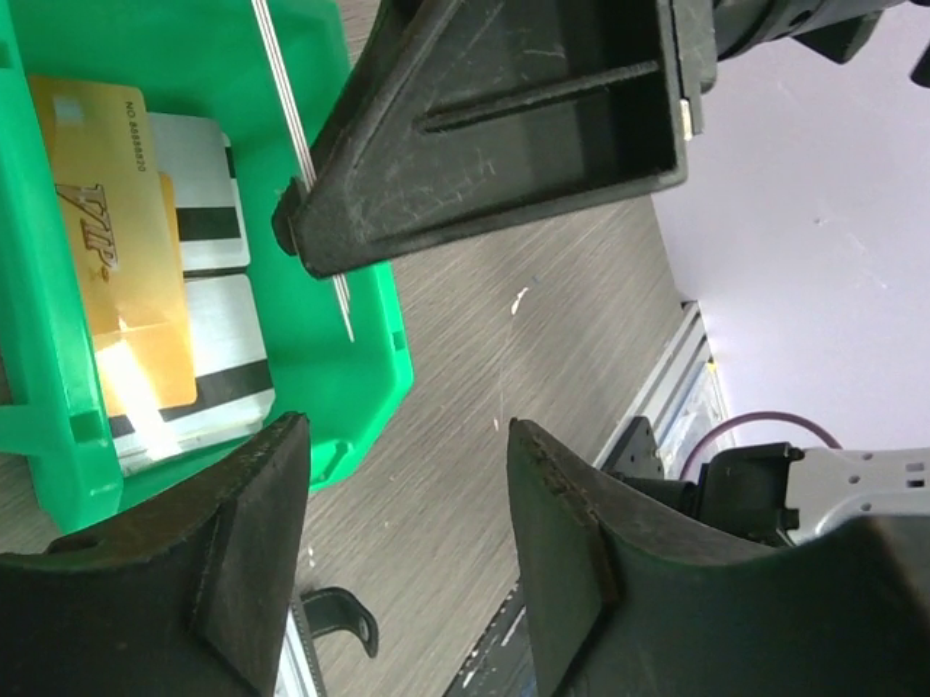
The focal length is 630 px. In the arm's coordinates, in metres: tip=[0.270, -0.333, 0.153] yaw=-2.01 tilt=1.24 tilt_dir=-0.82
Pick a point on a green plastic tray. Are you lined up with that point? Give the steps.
Green plastic tray: at (175, 47)
Where the gripper would land if lowered vertically: (171, 445)
Offset right in the picture ≈ -0.029 m
Offset up in the picture ≈ 0.128 m
Picture right, in the arm's axes = (cos(yaw), sin(yaw)) = (cos(-2.01), sin(-2.01)) = (-0.425, -0.905)
Picture up, in the arm's axes = (-sin(yaw), cos(yaw)) = (0.905, -0.425)
Move = offset right × picture right + offset up × picture up = -0.029 × (-0.425, -0.905) + 0.128 × (0.905, -0.425) = (0.128, -0.028) m
New position = tip + move = (0.270, -0.333) + (0.128, -0.028) = (0.398, -0.361) m
Length of the move = √(0.128² + (-0.028)²) = 0.131 m
Lined up (within 0.02 m)? 0.131 ≥ 0.02, so no
